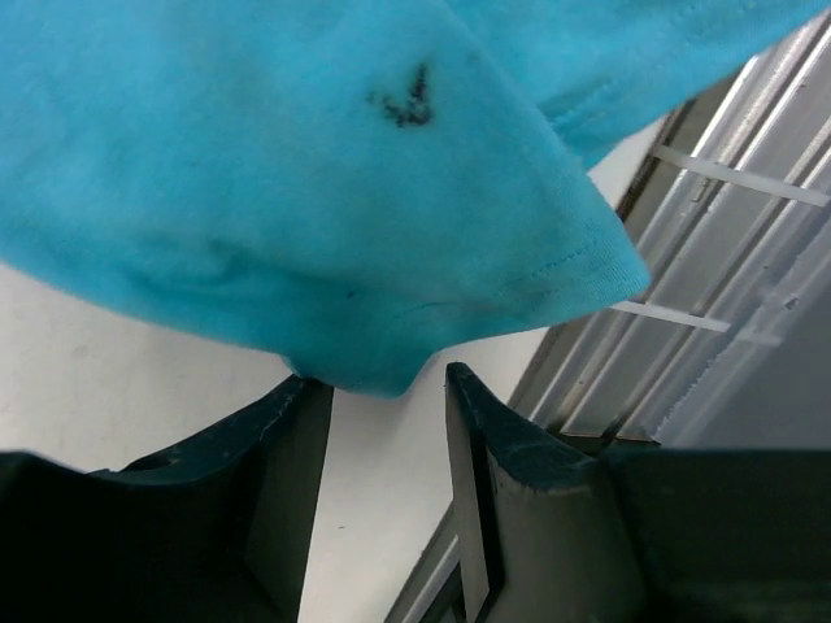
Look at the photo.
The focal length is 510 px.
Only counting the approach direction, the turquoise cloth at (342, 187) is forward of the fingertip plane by 0.6 inches.
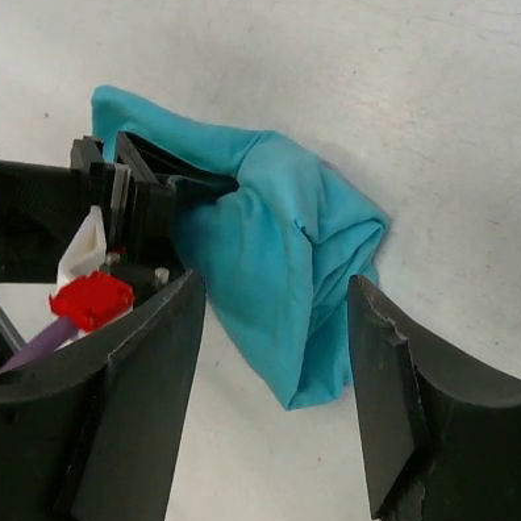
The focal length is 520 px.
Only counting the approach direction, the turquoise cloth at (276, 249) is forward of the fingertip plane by 3.2 inches.
